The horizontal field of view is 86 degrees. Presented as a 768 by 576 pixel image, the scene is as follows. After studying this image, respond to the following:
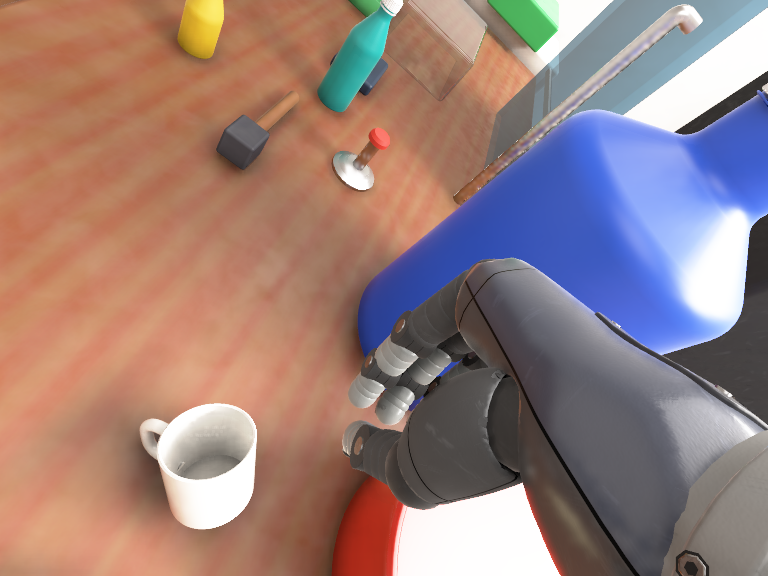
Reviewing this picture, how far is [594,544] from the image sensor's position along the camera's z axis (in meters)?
0.065

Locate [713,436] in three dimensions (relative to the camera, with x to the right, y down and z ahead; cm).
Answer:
(5.3, 2.4, 6.5)

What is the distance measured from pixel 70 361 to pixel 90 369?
0.018 metres

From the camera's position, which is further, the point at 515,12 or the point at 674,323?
the point at 515,12

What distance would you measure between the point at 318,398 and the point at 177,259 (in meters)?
0.244

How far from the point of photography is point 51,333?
0.395 meters

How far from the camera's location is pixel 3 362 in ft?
1.201

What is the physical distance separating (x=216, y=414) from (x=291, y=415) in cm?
11.7

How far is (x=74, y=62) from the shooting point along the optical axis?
20.99 inches

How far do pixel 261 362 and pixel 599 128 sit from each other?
1.432 ft

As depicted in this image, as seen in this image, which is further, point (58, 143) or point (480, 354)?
point (58, 143)

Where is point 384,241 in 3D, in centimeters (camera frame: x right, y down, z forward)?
(0.1, -8.2, 72.4)

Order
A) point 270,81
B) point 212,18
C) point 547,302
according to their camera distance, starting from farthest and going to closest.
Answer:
point 270,81, point 212,18, point 547,302

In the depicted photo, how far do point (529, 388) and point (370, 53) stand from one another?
2.468 ft

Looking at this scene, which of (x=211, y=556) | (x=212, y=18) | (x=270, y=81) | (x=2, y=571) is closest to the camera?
(x=2, y=571)

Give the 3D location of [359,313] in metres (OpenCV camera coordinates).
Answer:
(-0.036, 0.038, 0.606)

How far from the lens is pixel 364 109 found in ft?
2.853

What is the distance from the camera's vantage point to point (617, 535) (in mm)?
62

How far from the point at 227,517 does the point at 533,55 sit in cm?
186.6

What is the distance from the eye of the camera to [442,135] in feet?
3.334

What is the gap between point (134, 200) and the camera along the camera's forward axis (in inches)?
19.63

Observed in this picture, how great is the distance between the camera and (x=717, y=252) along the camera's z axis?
13.15 inches

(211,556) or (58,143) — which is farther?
(58,143)
